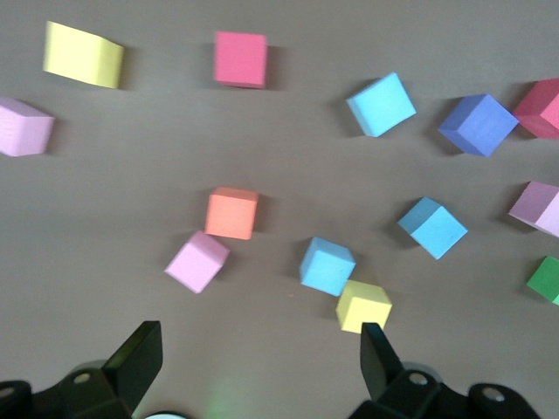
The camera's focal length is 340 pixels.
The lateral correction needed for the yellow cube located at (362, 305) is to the right.
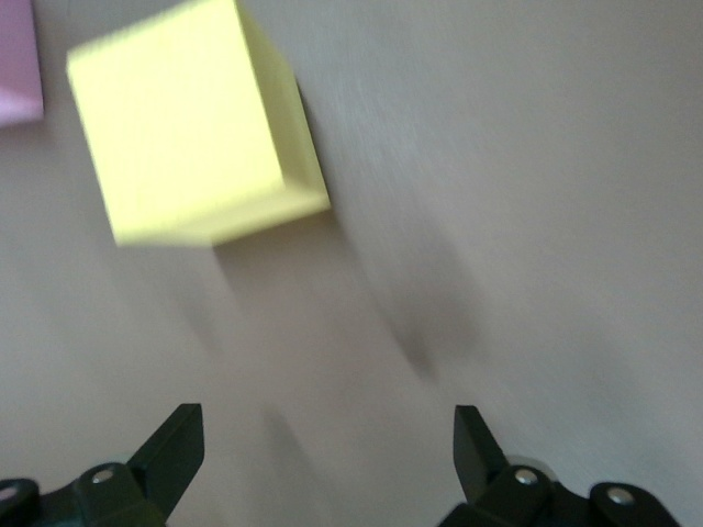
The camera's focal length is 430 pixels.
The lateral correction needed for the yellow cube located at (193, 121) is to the left.
